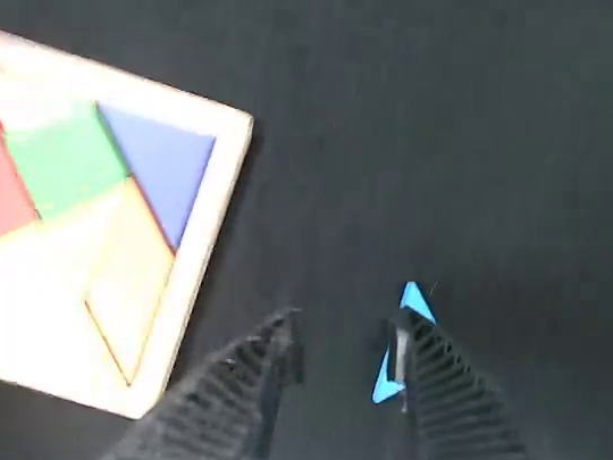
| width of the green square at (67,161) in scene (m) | 0.035 |
